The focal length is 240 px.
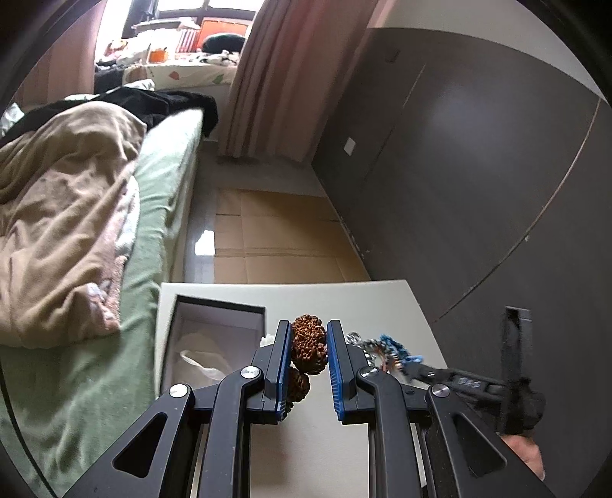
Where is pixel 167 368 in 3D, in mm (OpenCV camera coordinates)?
(-140, 102, 189)

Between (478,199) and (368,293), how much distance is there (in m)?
0.52

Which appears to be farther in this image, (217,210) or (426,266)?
(217,210)

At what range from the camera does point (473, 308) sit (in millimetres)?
590

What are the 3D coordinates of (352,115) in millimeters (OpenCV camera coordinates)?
(261, -877, 1151)

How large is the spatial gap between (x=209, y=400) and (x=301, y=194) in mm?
1387

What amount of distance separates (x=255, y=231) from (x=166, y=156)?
581 mm

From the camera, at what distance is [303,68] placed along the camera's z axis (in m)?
1.02

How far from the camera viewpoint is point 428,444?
0.173ft

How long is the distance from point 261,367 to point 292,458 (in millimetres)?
210

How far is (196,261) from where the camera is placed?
84.7cm

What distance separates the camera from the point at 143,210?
1.205 feet

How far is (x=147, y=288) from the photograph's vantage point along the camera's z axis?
286 mm

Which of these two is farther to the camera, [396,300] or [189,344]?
[396,300]

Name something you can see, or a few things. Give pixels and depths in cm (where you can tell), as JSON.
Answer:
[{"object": "brown rudraksha-bead bracelet", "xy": [308, 351]}, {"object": "open black box", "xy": [218, 337], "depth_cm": 26.6}, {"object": "white desk", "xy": [337, 299], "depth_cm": 36.9}]

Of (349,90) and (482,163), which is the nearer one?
(482,163)

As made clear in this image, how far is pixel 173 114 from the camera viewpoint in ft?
2.31

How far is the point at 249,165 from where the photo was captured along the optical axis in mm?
1425
